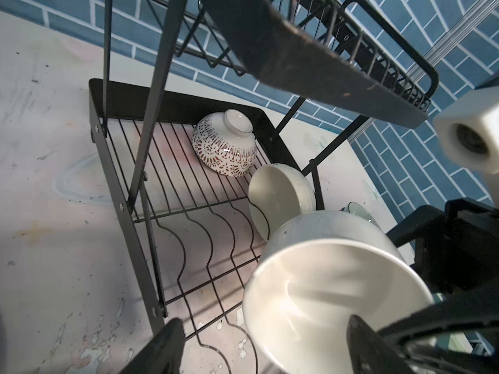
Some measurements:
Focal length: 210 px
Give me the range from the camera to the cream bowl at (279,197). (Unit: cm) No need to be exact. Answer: 31 centimetres
